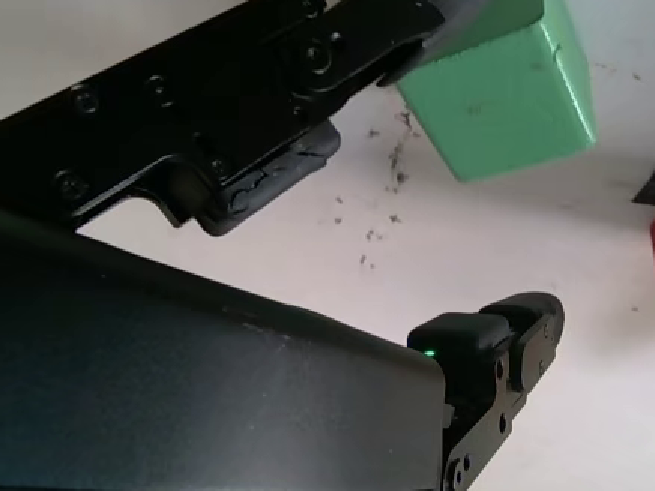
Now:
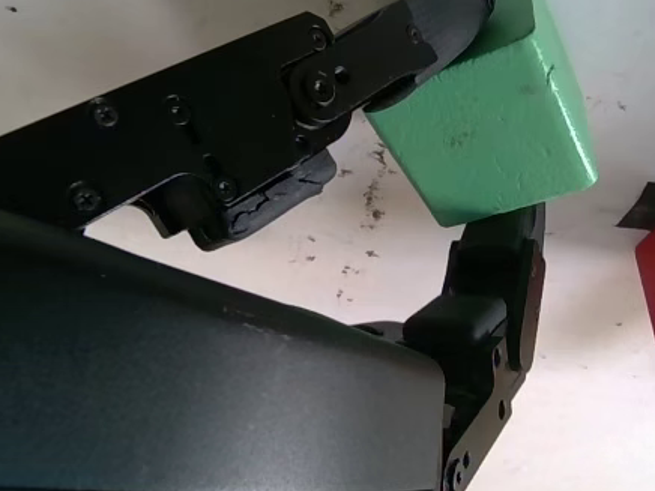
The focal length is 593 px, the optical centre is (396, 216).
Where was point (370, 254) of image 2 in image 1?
[393, 219]
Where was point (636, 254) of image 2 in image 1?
[651, 231]
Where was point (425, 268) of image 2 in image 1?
[447, 234]
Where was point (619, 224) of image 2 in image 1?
[635, 199]
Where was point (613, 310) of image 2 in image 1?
[629, 294]
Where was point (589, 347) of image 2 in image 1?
[604, 331]
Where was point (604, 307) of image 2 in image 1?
[620, 288]
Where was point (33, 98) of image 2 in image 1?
[95, 47]
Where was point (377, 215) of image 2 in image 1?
[401, 178]
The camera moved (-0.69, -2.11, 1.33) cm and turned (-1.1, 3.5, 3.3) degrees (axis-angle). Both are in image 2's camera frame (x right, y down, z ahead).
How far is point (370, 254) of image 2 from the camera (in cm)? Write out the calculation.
Same point in image 1: (393, 219)
Lens distortion: small
With the camera's turn undone = (393, 219) rotated by (1.1, -3.5, -3.3) degrees = (357, 209)
Shift in y = 209 − 254 = -45 px
Pixels from centre = 209 − 216 = -7 px
Depth = (focal length × move down − pixels from centre × move ahead) ÷ shift = (593 × (-2.11) − (-7) × 1.33) ÷ (-45) = (-1251.23 − (-9.31)) ÷ (-45) = -1241.92 ÷ (-45) = 27.6 cm
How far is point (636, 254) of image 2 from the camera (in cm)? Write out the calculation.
Same point in image 1: (651, 231)
Lens distortion: small
With the camera's turn undone = (651, 231) rotated by (1.1, -3.5, -3.3) degrees = (609, 206)
Shift in y = 206 − 254 = -48 px
Pixels from centre = 206 − 216 = -10 px
Depth = (focal length × move down − pixels from centre × move ahead) ÷ shift = (593 × (-2.11) − (-10) × 1.33) ÷ (-48) = (-1251.23 − (-13.3)) ÷ (-48) = -1237.93 ÷ (-48) = 25.8 cm
